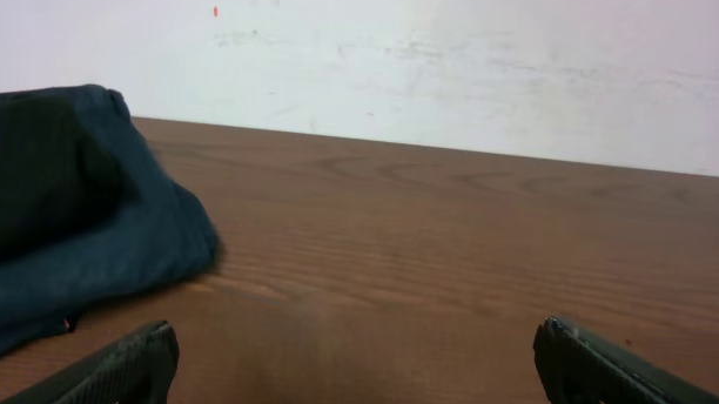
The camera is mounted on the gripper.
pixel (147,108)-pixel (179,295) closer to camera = pixel (179,295)
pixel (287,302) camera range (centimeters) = 32
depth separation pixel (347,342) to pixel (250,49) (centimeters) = 27
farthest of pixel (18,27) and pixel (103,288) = pixel (18,27)
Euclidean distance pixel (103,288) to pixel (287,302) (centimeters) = 13
